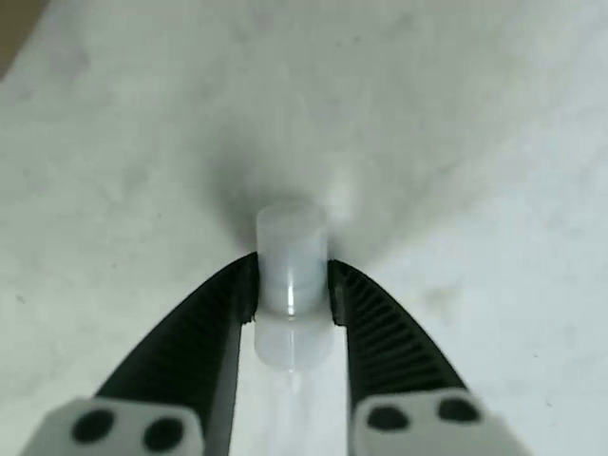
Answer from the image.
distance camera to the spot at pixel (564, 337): 6.1 inches
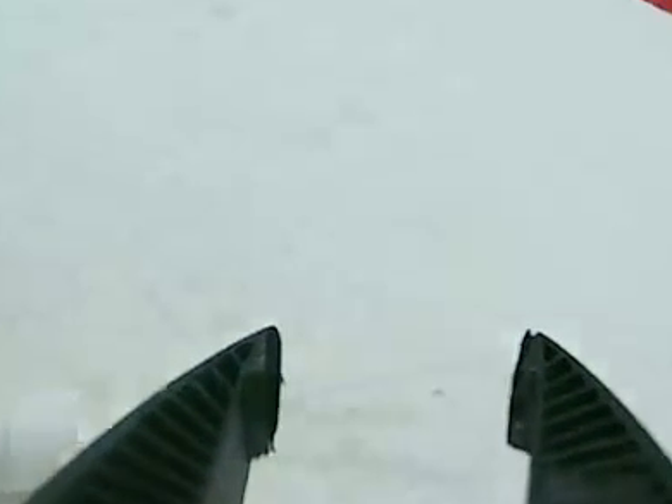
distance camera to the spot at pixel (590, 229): 13.4 inches
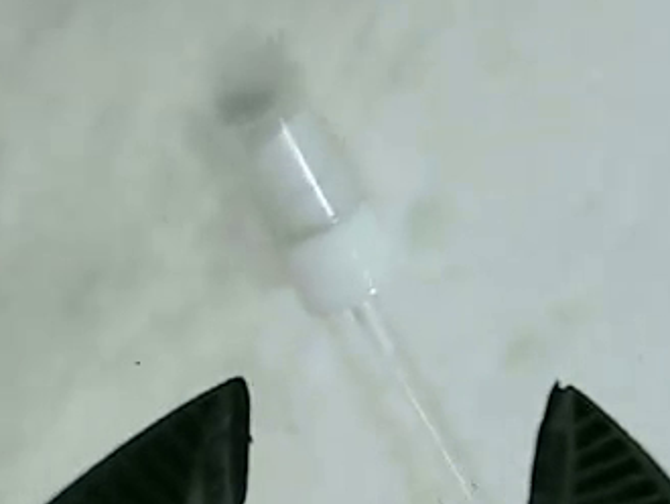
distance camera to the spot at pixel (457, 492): 9.8 inches
